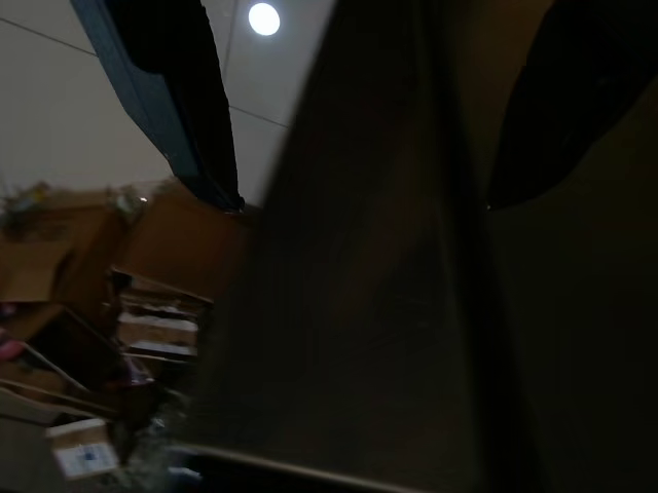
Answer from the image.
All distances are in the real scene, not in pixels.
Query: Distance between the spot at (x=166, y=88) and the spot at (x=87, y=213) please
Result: It comes to 102.4 cm.
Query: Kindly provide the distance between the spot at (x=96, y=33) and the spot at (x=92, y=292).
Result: I get 92.7 cm.
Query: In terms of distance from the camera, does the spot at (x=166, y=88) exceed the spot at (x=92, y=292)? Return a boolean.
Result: False
